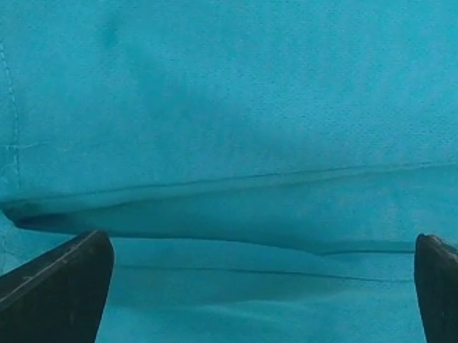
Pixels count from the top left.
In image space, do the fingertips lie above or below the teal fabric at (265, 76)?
below
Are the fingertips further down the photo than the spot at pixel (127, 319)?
no
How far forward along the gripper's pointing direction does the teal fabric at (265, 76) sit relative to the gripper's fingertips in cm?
7 cm
